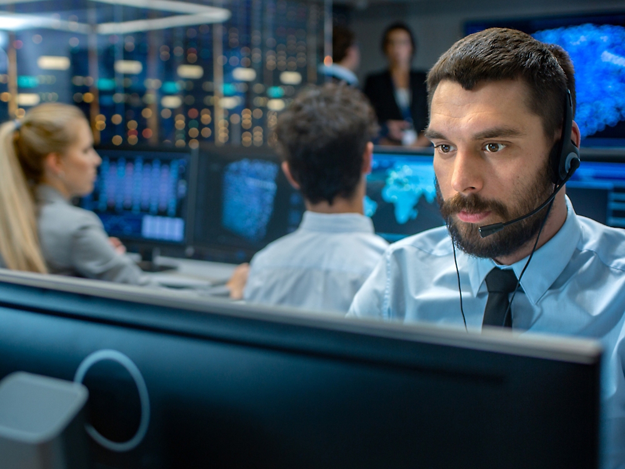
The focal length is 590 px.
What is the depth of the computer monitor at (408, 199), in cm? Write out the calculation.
Opposite edges: (395, 147), (395, 241)
Physical size ≈ 29.1 cm
Size in pixels = 241 - 147 = 94 px
Depth = focal length × physical size / size in pixels = 590 × 29.1 / 94 = 182.6 cm
